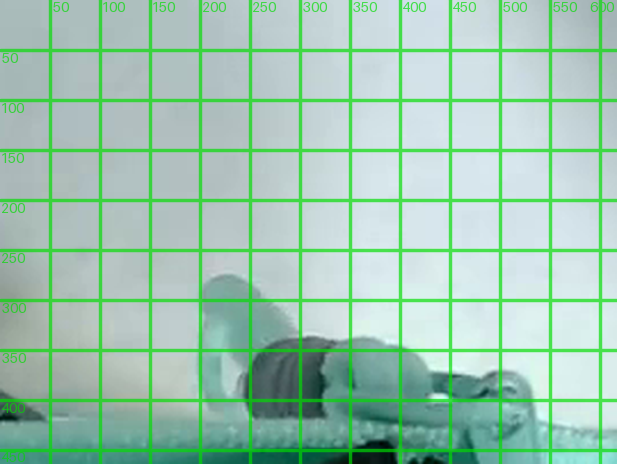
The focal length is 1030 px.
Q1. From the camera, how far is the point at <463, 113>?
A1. 32.7 centimeters

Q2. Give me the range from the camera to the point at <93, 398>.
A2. 29.1 centimeters

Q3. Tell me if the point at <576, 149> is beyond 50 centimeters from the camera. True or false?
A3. false

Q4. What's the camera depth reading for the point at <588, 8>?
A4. 34.2 centimeters

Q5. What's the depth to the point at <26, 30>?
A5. 30.2 centimeters

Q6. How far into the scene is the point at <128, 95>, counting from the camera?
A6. 30.5 centimeters

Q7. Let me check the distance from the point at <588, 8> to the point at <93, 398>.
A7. 20.1 centimeters

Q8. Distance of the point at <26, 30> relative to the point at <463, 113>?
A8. 12.9 centimeters

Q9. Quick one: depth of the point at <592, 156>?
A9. 33.4 centimeters

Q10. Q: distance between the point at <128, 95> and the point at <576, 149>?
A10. 14.1 centimeters

